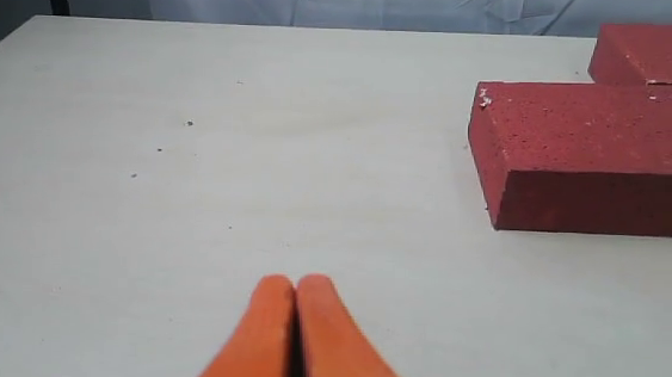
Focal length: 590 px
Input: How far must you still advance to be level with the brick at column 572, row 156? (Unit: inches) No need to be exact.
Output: 10
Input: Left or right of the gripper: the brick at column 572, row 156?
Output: right
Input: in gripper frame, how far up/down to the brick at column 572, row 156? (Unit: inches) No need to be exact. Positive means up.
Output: -2
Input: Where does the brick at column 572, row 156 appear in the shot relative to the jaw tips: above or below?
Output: above
